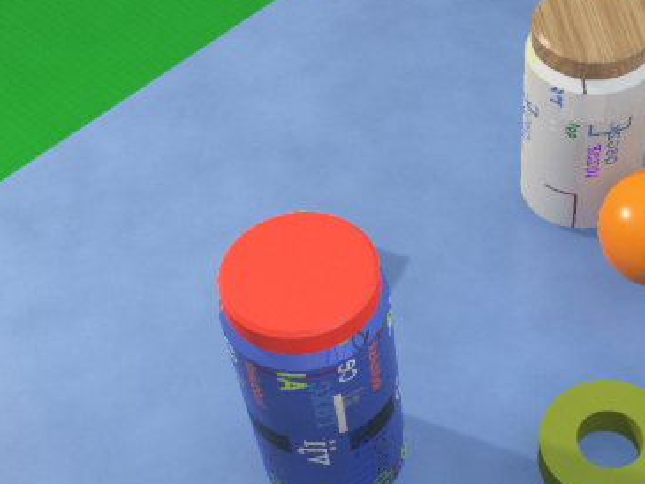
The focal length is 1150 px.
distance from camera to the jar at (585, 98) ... 570 mm
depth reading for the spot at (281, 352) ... 451 mm
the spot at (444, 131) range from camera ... 714 mm
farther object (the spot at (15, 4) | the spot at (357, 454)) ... the spot at (15, 4)
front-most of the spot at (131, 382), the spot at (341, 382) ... the spot at (341, 382)
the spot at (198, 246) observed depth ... 674 mm
